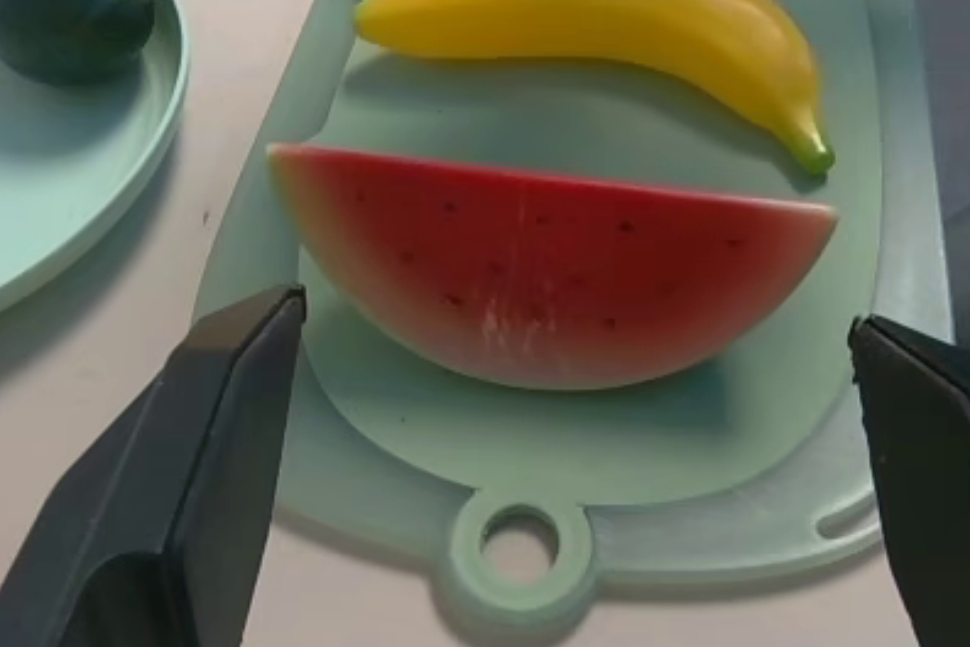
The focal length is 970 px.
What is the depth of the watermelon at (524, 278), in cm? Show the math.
Physical span ≈ 11.2 cm
Edge pixels: (312, 254), (774, 307)
Span in the image = √((774 − 312)² + (307 − 254)²) = 465 px
Distance = focal length × physical span / span in the image = 970 × 11.2 / 465 = 23.4 cm
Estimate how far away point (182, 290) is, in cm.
29.7
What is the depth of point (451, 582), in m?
0.228
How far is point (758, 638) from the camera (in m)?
0.219
